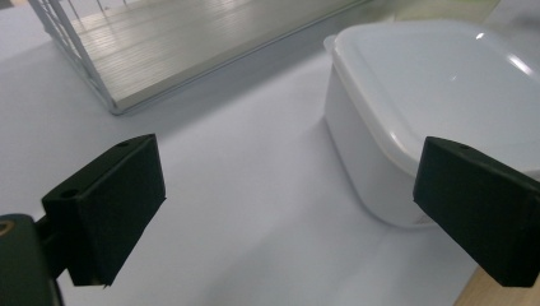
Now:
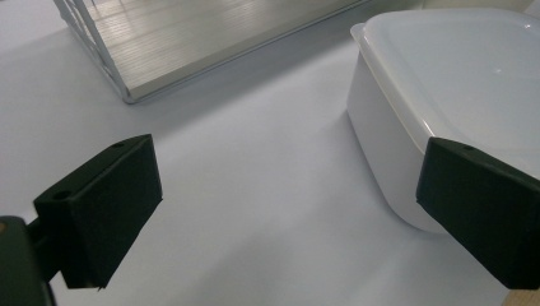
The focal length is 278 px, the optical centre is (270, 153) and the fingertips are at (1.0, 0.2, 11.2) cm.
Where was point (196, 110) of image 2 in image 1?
[182, 119]
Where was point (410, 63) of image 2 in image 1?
[377, 72]
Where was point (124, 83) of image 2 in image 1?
[110, 95]
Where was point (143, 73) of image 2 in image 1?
[129, 85]
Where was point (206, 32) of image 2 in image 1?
[190, 43]
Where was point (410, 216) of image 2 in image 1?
[384, 214]
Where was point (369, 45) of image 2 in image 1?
[340, 56]
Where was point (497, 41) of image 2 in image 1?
[454, 50]
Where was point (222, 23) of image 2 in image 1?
[205, 34]
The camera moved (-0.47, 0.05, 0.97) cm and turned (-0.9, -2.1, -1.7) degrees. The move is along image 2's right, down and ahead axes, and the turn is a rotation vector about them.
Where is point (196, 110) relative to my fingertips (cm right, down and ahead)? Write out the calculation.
In image 1: (182, 119)
Lens distortion: small
With the camera's turn undone = (182, 119) rotated by (0.9, 2.1, 1.7) degrees = (194, 113)
Shift in y = 113 − 110 = 3 px, too small to triangulate
Estimated depth ≈ 20.7 cm
Right of the camera = (x − centre x) × depth / focal length = (196 − 270) × 20.7 / 278 = -5.5 cm
Down from the camera = (y − centre y) × depth / focal length = (110 − 153) × 20.7 / 278 = -3.2 cm
Offset = (right, down, depth) − fingertips = (-5.5, -3.2, 20.7) − (1.0, 0.2, 11.2) = (-6.5, -3.4, 9.5) cm
Between the fingers? no
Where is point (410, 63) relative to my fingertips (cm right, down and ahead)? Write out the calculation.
In image 1: (377, 72)
Lens distortion: small
With the camera's turn undone = (377, 72) rotated by (0.9, 2.1, 1.7) degrees = (392, 69)
Shift in x = 392 − 410 = -18 px
Pixels from centre = 392 − 270 = 122 px
Depth = (focal length × move right − pixels from centre × move ahead) / shift = (278 × (-0.47) − 122 × 0.97) / (-18) = (-130.66 − 118.34) / (-18) = -249 / (-18) = 13.8 cm
Right of the camera ≈ 7.1 cm
Down from the camera ≈ -4.5 cm
Offset = (right, down, depth) − fingertips = (7.1, -4.5, 13.8) − (1.0, 0.2, 11.2) = (6.1, -4.7, 2.6) cm
Between the fingers? no
